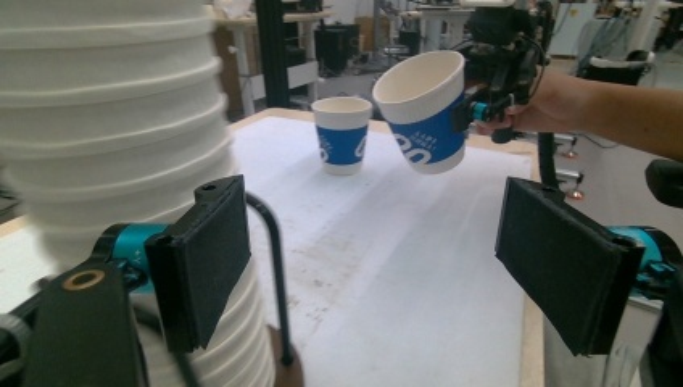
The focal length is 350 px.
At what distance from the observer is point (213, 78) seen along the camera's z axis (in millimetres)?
124

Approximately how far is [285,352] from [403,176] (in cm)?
31.8

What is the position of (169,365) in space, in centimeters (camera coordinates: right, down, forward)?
(-7.0, 7.2, 14.3)

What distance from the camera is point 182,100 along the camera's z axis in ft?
0.361

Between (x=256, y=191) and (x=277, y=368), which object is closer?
(x=277, y=368)

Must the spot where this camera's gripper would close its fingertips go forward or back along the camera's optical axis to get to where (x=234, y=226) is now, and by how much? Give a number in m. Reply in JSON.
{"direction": "back", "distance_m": 0.022}

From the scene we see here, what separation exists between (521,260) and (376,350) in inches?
7.31

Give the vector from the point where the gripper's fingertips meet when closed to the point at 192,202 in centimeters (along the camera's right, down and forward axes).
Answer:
(-6.3, -0.3, 1.0)

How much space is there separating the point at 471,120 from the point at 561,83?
12.8cm

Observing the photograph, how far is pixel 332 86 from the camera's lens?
11.683 ft

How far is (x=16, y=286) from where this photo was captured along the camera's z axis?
1.003 ft

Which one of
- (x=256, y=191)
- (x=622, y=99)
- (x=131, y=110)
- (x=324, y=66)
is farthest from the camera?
(x=324, y=66)

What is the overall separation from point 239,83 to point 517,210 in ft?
8.884

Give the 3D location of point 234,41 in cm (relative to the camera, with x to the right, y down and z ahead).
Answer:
(-66.6, -94.8, 218.6)

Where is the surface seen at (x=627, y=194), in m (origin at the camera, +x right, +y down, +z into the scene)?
(1.403, 0.012, 1.689)

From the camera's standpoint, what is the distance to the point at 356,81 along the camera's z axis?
3752mm

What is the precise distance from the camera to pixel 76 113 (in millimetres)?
95

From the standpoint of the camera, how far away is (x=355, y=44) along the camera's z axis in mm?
3928

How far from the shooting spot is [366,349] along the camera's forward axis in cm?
24.6

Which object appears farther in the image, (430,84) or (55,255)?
(430,84)

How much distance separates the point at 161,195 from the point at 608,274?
119mm

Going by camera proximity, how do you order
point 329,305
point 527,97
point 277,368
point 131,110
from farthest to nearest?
point 527,97 → point 329,305 → point 277,368 → point 131,110

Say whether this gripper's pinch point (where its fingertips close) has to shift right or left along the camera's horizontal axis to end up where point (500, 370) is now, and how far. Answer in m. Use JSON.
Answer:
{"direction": "right", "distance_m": 0.096}

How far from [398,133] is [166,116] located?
24.2 centimetres

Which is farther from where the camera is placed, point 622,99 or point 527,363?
point 622,99

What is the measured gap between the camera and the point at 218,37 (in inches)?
95.23

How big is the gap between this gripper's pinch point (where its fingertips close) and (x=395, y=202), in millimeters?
317
